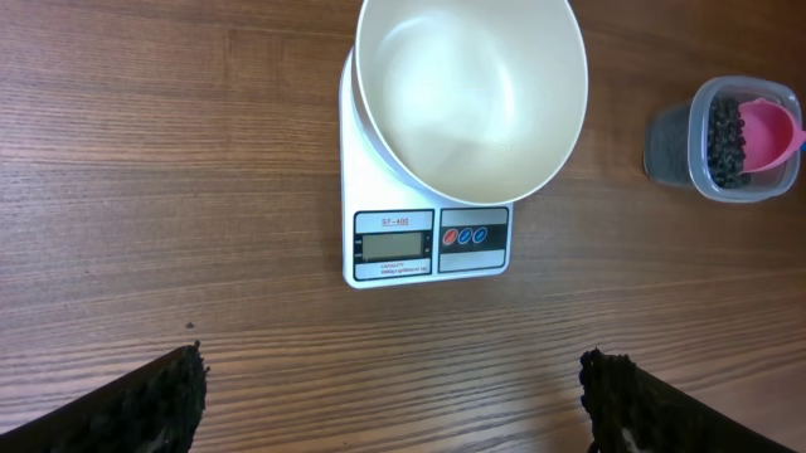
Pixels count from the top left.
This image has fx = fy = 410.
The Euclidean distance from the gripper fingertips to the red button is 0.252 metres.
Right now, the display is 0.233 metres from the gripper tips.
